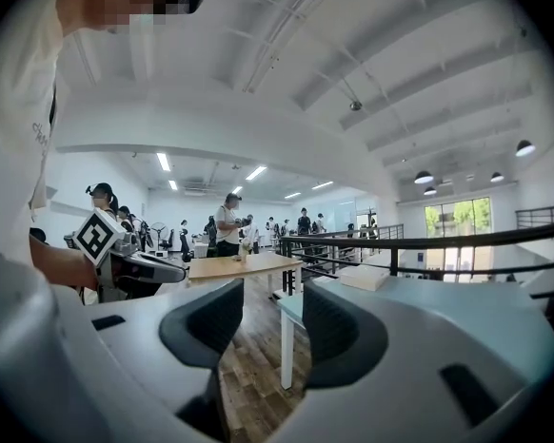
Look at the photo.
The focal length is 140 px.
Which sits in front relative to the camera, the spot at pixel (x=231, y=122) or the spot at pixel (x=155, y=148)?
=> The spot at pixel (x=155, y=148)
Not the pixel distance, the real one: how far is the spot at pixel (x=255, y=132) from the spot at pixel (x=155, y=148)?
=> 1.42 metres
Nearer to camera: the spot at pixel (x=153, y=263), or the spot at pixel (x=340, y=269)?
=> The spot at pixel (x=153, y=263)
Determine whether the spot at pixel (x=271, y=94) is positioned at a distance of less than 4 metres from the camera. Answer yes or no.
=> Yes
In terms of distance from the camera, does the spot at pixel (x=159, y=146) exceed the spot at pixel (x=255, y=132)? Answer yes or no.
=> No
Determine the distance from the spot at pixel (x=271, y=94) to the spot at pixel (x=159, y=146).
=> 2.13 metres
